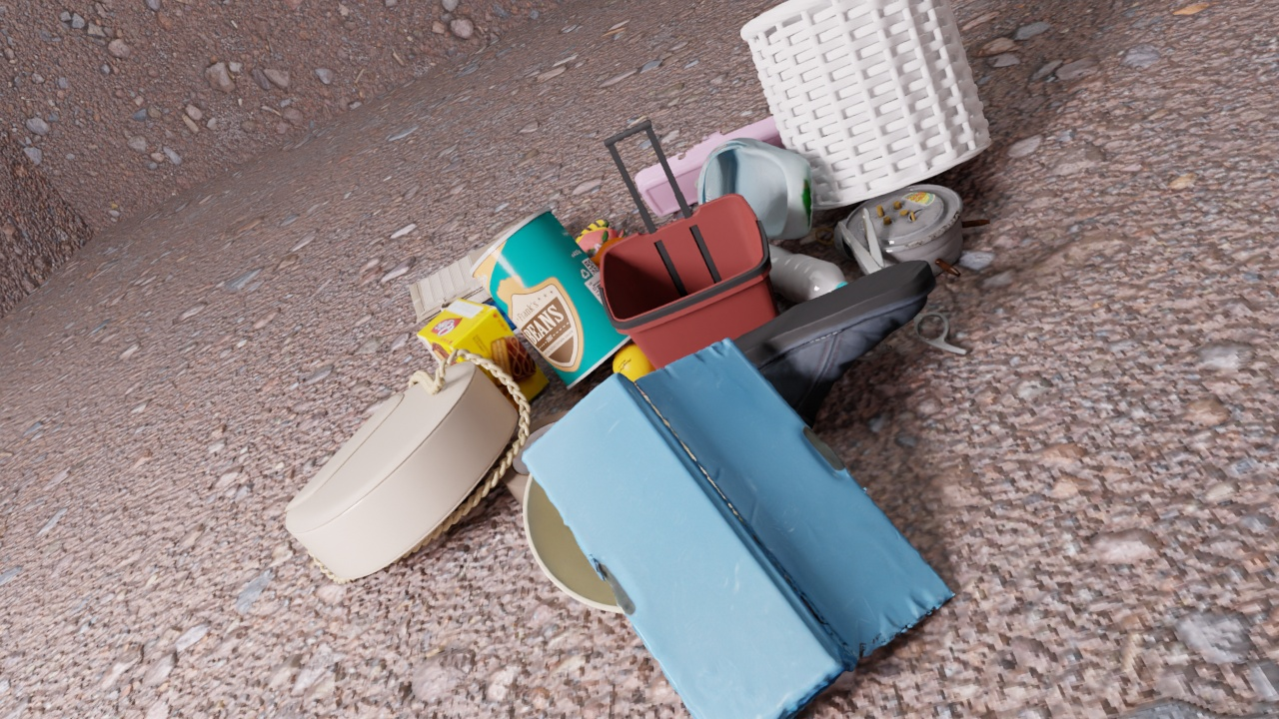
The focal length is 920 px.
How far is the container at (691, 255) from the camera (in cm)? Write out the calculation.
Edge pixels: (652, 124), (652, 364)
Actual size ≈ 20.4 cm
Size in pixels = 364 - 124 = 240 px
Depth = focal length * actual size / size in pixels = 920 * 20.4 / 240 = 78.2 cm
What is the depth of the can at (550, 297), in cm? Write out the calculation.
Edge pixels: (503, 231), (607, 360)
Actual size ≈ 15.8 cm
Size in pixels = sqrt((607 - 503)^2 + (360 - 231)^2) = 166 px
Depth = focal length * actual size / size in pixels = 920 * 15.8 / 166 = 87.6 cm
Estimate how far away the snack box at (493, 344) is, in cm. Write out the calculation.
Edge pixels: (421, 328), (548, 383)
Actual size ≈ 13.9 cm
Size in pixels = sqrt((548 - 421)^2 + (383 - 328)^2) = 138 px
Depth = focal length * actual size / size in pixels = 920 * 13.9 / 138 = 92.7 cm
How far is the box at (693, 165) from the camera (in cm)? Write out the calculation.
Edge pixels: (642, 199), (778, 130)
Actual size ≈ 18.6 cm
Size in pixels = sqrt((778 - 642)^2 + (199 - 130)^2) = 153 px
Depth = focal length * actual size / size in pixels = 920 * 18.6 / 153 = 111.8 cm
